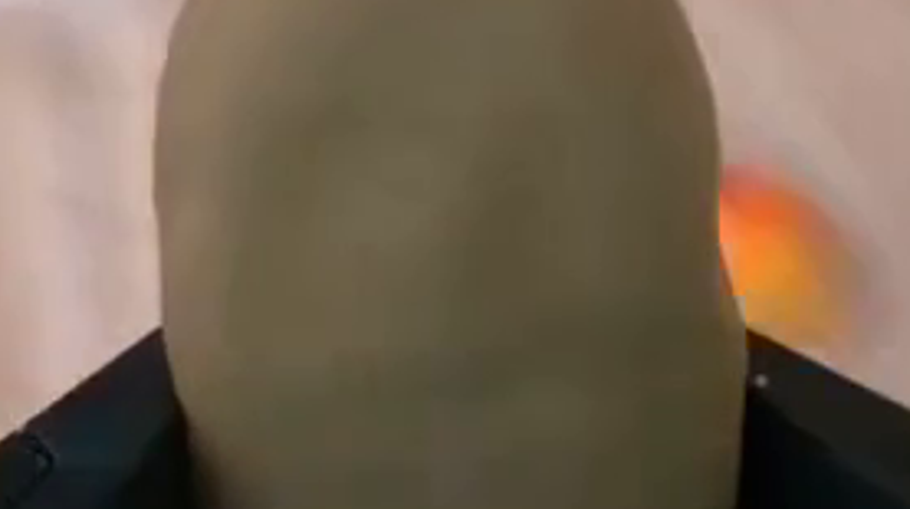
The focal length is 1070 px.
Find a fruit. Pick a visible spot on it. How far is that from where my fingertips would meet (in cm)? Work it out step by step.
Where the fingertips would meet: pixel (434, 343), depth: about 10.9 cm
Fruit: pixel (451, 330), depth: about 7.5 cm
Ahead = object depth - fingertip depth = 7.5 - 10.9 = -3.4 cm
Right of the fingertips: about -0.2 cm
Down from the fingertips: about -0.7 cm
Total distance = sqrt(ahead^2 + right^2 + down^2) = sqrt((-3.4)^2 + (-0.2)^2 + (-0.7)^2) = 3.5 cm
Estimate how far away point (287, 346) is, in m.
0.077
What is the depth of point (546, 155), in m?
0.074
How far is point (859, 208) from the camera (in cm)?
20.6
